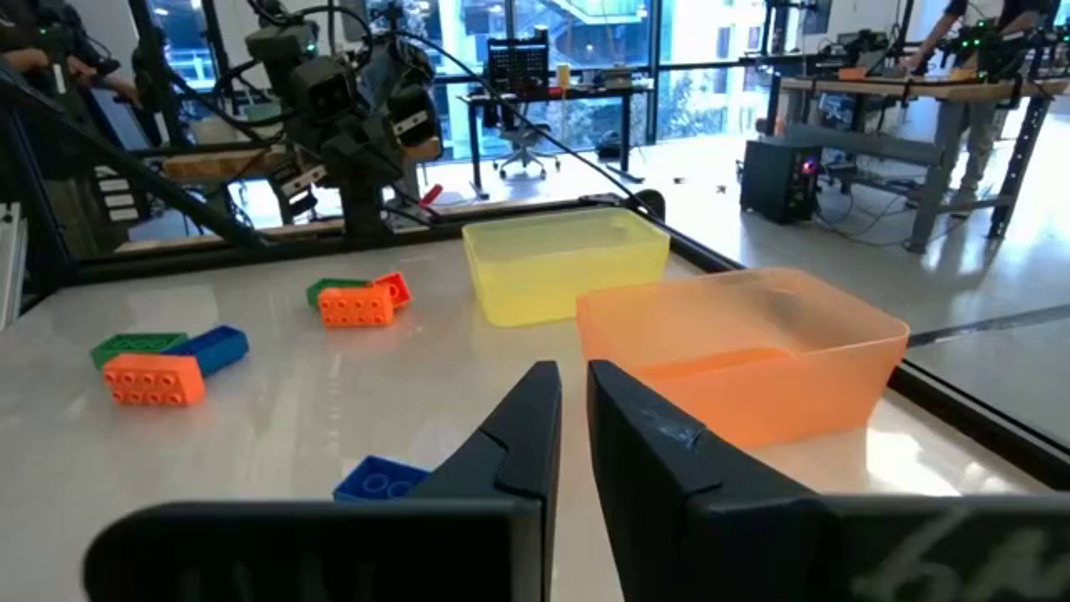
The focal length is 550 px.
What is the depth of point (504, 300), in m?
0.485
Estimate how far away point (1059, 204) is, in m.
3.400
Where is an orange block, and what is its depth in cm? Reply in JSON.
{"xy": [151, 378], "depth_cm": 39.3}
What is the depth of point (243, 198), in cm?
163.0
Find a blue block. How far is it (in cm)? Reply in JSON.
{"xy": [380, 479], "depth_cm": 30.3}
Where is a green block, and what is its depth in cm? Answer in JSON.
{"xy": [142, 341], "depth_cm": 44.9}
